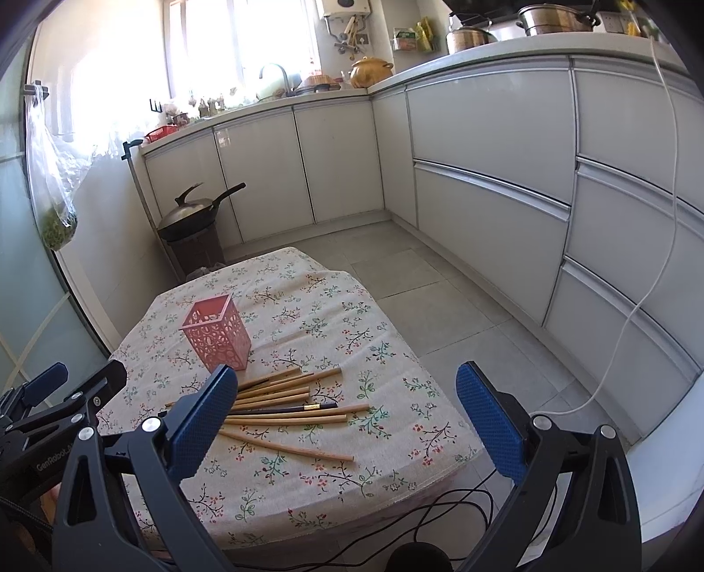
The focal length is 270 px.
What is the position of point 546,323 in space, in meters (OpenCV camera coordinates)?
(0.500, 0.094, 0.562)

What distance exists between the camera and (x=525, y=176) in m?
0.508

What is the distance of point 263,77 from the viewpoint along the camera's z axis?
3.921ft

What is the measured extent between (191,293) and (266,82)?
1410mm

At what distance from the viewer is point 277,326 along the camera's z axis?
0.469 m

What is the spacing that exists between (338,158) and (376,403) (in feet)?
4.142

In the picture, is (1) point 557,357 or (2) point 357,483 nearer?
(2) point 357,483

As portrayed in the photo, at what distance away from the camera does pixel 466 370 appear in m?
0.102

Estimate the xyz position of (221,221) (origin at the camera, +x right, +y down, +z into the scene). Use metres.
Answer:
(-0.674, -0.335, 1.271)

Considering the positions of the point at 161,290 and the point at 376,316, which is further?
the point at 161,290

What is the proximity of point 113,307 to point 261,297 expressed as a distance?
24.40 inches

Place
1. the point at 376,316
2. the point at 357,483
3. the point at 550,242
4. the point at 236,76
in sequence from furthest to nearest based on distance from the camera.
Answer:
the point at 236,76, the point at 550,242, the point at 376,316, the point at 357,483

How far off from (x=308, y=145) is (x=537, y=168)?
1069 mm

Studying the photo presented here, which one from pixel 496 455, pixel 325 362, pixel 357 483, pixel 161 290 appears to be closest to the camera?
pixel 496 455

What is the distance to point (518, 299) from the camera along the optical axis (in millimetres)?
660

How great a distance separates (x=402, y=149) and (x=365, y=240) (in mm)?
499

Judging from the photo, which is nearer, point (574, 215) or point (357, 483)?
point (357, 483)

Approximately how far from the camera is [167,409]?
32.2cm

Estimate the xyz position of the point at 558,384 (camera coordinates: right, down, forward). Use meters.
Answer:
(0.531, 0.248, 0.517)

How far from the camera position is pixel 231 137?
1.076 m

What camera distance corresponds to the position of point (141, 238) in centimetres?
91.3

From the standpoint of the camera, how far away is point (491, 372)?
0.606m

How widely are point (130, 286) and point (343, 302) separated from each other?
2.868 ft
